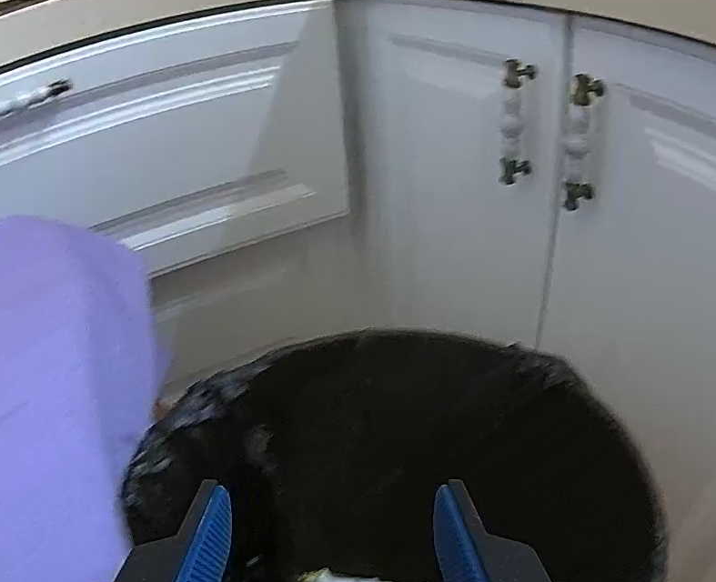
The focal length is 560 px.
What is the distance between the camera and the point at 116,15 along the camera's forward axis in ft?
1.789

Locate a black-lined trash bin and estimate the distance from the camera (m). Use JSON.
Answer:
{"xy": [406, 407], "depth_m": 0.358}

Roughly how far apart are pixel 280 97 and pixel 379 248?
0.876 feet

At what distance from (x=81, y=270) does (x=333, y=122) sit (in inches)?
18.60

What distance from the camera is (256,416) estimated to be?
33.3 centimetres

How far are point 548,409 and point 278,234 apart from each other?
520mm

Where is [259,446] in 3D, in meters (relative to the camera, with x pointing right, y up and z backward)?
(-0.061, -0.096, -0.335)

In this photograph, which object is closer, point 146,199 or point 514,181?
point 514,181

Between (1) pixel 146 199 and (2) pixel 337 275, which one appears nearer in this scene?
(1) pixel 146 199

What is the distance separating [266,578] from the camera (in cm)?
33.3

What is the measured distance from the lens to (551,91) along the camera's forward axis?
438 mm

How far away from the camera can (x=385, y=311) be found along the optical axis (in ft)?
2.849

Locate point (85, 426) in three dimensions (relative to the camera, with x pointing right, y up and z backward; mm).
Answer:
(-106, -51, -195)

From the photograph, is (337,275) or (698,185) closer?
(698,185)

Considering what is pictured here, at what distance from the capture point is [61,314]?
0.841ft

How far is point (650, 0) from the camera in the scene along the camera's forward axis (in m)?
0.297

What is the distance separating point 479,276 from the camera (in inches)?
24.71
